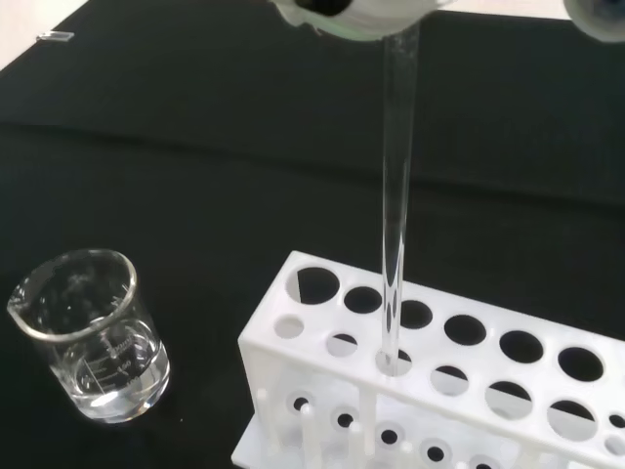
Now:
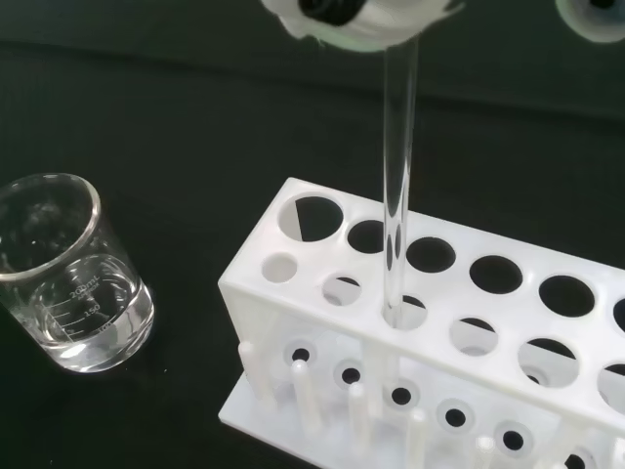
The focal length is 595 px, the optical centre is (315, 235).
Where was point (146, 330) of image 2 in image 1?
[164, 384]
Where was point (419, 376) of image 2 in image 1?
[404, 419]
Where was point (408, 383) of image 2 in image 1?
[395, 425]
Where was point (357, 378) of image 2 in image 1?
[351, 422]
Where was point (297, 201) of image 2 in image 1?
[299, 271]
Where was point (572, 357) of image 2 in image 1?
[527, 397]
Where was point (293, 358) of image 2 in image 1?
[295, 405]
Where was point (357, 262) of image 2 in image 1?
[353, 321]
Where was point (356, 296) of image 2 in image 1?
[354, 349]
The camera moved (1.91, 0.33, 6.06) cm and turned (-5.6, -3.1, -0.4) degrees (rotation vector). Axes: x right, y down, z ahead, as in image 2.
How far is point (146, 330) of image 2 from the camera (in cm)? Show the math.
Same point in image 1: (164, 384)
Lens distortion: small
With the camera's turn undone = (164, 384) rotated by (5.6, 3.1, 0.4) degrees = (200, 321)
Parallax in x = 200 - 146 = 54 px
Pixels from centre = 200 - 315 = -115 px
Depth = (focal length · move right - pixels from centre · move ahead) / parallax = (595 · 1.91 - (-115) · 6.06) / 54 = (1136.45 - (-696.9)) / 54 = 1833.35 / 54 = 34.0 cm
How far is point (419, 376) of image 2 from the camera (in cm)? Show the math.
Same point in image 1: (404, 419)
Lens distortion: small
With the camera's turn undone = (404, 419) rotated by (5.6, 3.1, 0.4) degrees = (434, 359)
Parallax in y = 359 - 376 = -17 px
Pixels from centre = 359 - 235 = 124 px
Depth = (focal length · move down - pixels from centre · move ahead) / parallax = (595 · 0.33 - 124 · 6.06) / (-17) = (196.35 - 751.44) / (-17) = -555.09 / (-17) = 32.7 cm
